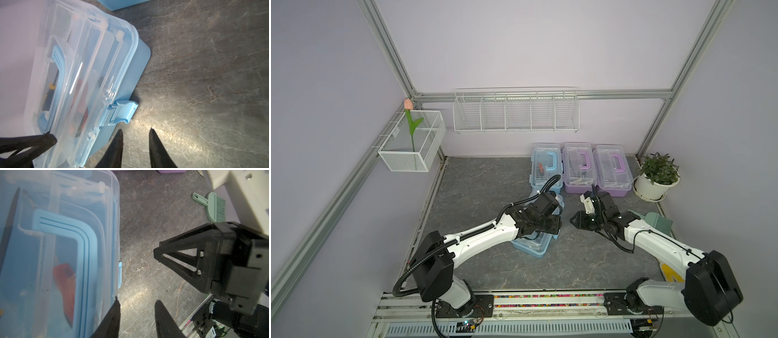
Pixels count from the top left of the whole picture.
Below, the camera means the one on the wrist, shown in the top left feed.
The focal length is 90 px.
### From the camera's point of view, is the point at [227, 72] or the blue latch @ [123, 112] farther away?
The blue latch @ [123, 112] sits farther back.

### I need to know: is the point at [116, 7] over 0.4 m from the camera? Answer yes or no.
No

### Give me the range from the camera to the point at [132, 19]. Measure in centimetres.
The depth is 21 cm.

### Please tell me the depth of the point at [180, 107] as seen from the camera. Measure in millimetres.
The depth is 159 mm.

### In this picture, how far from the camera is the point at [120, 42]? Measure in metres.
0.11 m.

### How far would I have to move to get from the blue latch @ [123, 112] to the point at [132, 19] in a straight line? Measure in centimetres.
About 19 cm apart.

